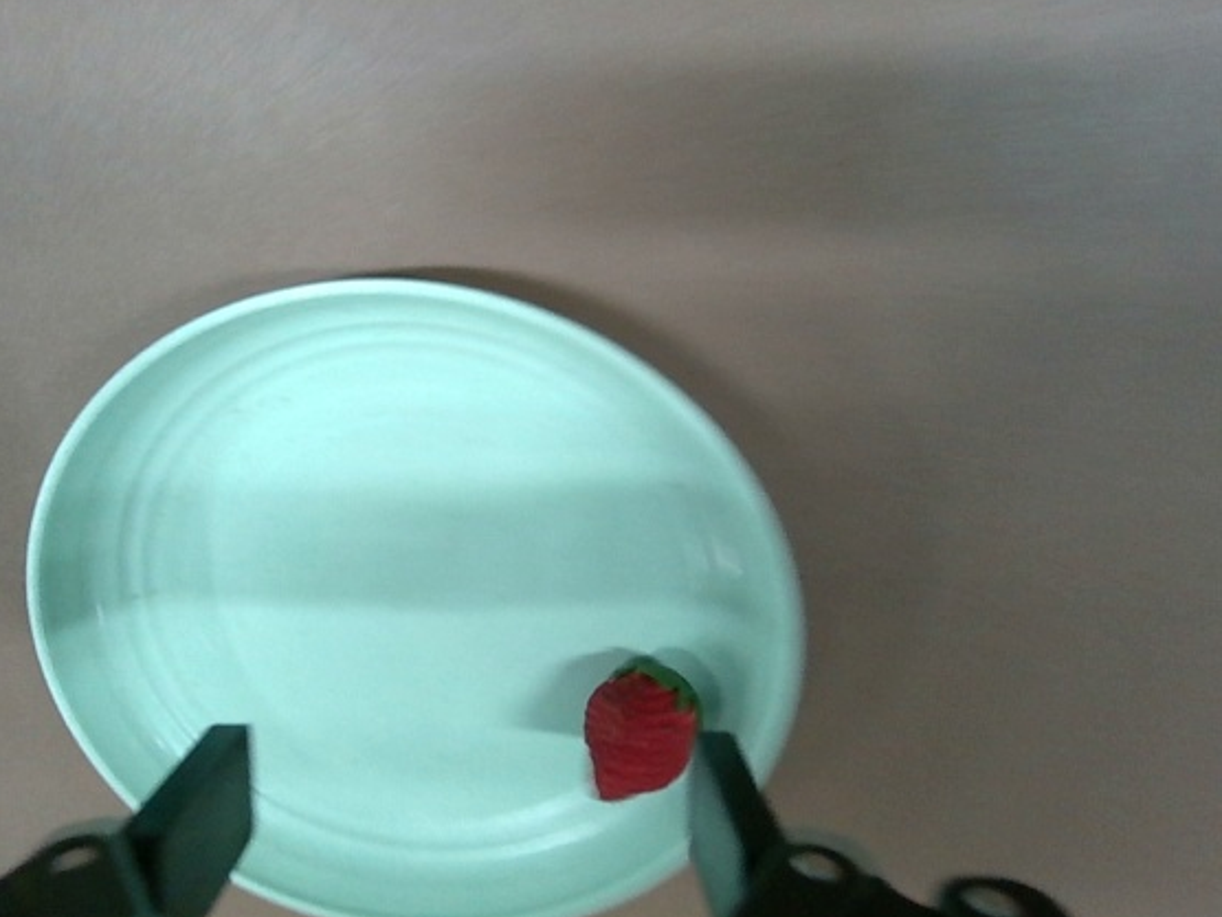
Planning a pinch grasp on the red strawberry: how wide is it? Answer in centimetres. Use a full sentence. A gripper closing on the red strawberry needs an opening of about 3.1 cm.
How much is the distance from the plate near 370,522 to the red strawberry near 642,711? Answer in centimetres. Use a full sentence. The Euclidean distance from the plate near 370,522 to the red strawberry near 642,711 measures 8.4 cm.
